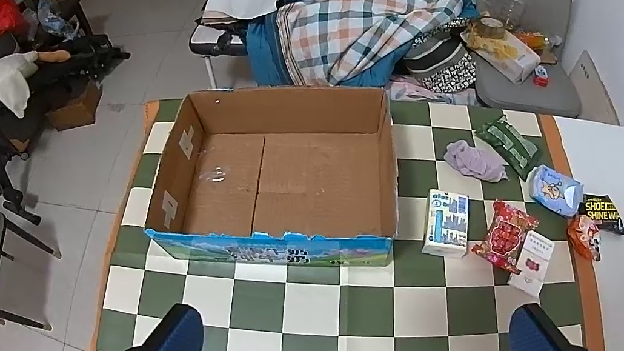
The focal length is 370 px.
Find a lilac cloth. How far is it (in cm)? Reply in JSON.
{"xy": [474, 161], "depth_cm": 62.5}
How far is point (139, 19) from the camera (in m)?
2.007
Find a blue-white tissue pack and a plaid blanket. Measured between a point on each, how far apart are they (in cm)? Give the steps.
Blue-white tissue pack: pixel (447, 222), depth ≈ 55.1 cm
Plaid blanket: pixel (353, 28), depth ≈ 109.8 cm
Difference across the image ≈ 59.4 cm
Depth difference = 109.8 − 55.1 = 54.7 cm
Straight-line distance = √(difference across the image² + depth difference²) = √(59.4² + 54.7²) = 80.7 cm
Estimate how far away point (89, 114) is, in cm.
155.9
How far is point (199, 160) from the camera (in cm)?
62.8
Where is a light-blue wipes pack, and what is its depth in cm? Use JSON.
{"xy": [554, 190], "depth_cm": 60.9}
